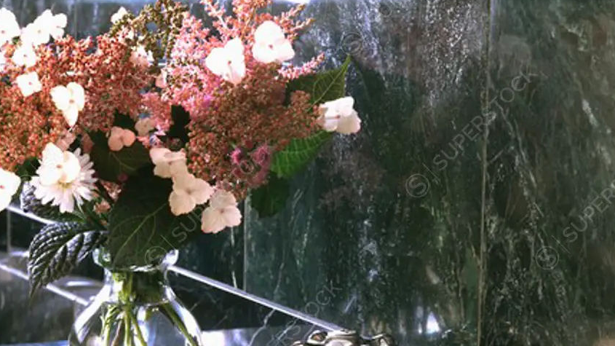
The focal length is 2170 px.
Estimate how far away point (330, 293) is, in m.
1.51
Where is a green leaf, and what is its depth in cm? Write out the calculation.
Pixel: (147, 223)
Opposite edges: (124, 266), (169, 181)
Apparent span = √((169 − 124)² + (266 − 181)²) = 96 px
True span ≈ 6.3 cm
Depth = focal length × true span / apparent span = 2170 × 6.3 / 96 = 142.4 cm
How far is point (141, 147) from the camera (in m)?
1.39
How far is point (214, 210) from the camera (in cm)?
139.5
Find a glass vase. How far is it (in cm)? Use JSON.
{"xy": [136, 338], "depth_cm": 148.5}
